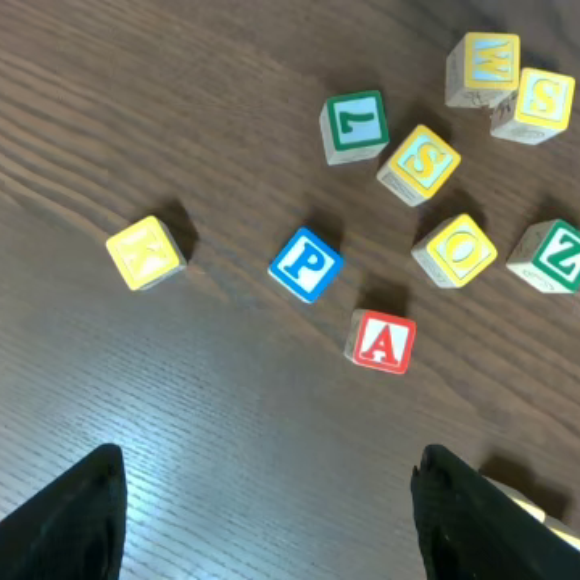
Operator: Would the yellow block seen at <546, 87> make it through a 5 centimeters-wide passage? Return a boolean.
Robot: true
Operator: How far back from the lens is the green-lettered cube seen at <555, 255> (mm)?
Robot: 281 millimeters
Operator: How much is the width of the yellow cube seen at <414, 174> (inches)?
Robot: 1.4 inches
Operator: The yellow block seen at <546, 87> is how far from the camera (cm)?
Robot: 28.0 centimeters
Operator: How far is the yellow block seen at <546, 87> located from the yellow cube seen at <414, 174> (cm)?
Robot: 8.6 centimeters
